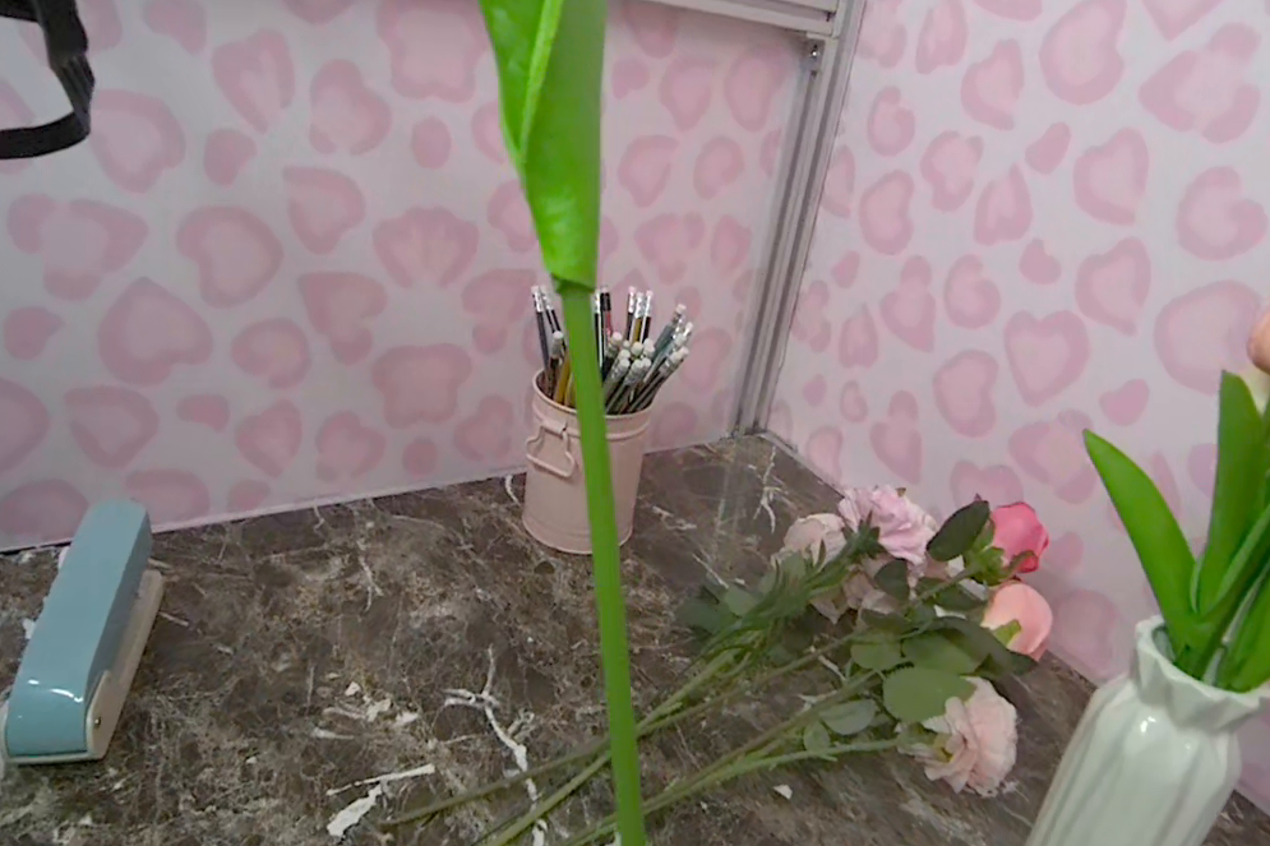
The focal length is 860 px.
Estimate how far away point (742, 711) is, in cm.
55.0
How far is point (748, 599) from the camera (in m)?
0.649
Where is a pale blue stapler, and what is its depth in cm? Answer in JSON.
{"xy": [79, 637], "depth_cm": 44.1}
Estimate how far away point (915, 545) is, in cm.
58.5
